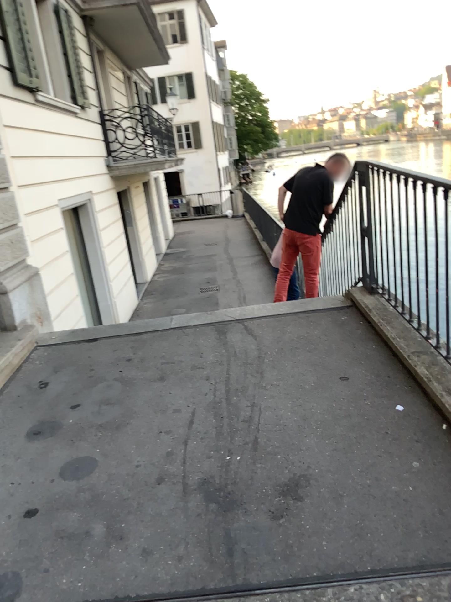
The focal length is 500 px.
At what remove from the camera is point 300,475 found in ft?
7.36

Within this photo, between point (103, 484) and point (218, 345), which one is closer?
point (103, 484)

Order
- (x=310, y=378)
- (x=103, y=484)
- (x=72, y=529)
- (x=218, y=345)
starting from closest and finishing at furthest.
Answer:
(x=72, y=529)
(x=103, y=484)
(x=310, y=378)
(x=218, y=345)

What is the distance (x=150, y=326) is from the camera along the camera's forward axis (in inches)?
165

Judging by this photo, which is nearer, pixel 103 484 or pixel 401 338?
pixel 103 484

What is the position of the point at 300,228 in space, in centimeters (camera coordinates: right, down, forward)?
(74, -71, 496)

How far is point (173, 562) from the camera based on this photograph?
1864 millimetres

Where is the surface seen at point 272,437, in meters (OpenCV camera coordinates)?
(0.23, 0.70, 2.53)

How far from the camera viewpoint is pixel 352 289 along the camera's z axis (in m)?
4.04

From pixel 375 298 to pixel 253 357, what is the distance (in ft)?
3.36

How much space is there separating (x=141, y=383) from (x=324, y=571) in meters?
1.78

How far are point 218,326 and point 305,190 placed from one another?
1746 mm

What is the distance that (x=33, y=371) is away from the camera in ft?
11.8

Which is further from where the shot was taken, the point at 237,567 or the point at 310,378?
the point at 310,378

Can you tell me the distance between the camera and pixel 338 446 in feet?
7.87

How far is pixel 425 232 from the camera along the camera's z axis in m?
2.86

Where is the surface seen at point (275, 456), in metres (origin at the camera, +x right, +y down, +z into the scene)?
(0.23, 0.75, 2.38)

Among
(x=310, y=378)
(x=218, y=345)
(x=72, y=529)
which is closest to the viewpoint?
(x=72, y=529)

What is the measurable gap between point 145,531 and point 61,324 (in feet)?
9.98

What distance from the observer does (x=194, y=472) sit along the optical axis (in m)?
2.33

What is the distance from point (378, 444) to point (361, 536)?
575 millimetres

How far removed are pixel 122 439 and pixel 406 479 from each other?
1.42 meters

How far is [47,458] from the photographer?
2.57 m
